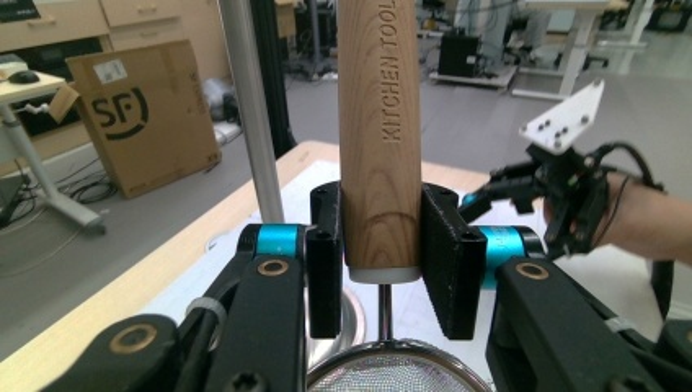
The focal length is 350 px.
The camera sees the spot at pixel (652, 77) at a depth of 331 cm.
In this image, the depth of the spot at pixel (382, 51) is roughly 9 cm.
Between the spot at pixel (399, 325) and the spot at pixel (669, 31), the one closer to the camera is the spot at pixel (399, 325).
